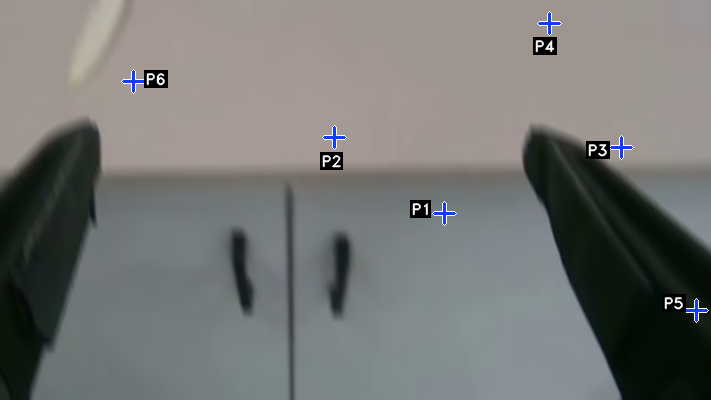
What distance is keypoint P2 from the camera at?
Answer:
Roughly 39 centimetres from the viewpoint.
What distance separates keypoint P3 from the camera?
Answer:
It's about 41 centimetres away.
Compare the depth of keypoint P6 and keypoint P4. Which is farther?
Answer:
Keypoint P4 is farther.
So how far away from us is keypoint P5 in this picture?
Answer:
8 centimetres from the camera.
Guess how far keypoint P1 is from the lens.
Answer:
Looks like 45 centimetres.
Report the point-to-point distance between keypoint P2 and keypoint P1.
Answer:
It comes to 11 centimetres.
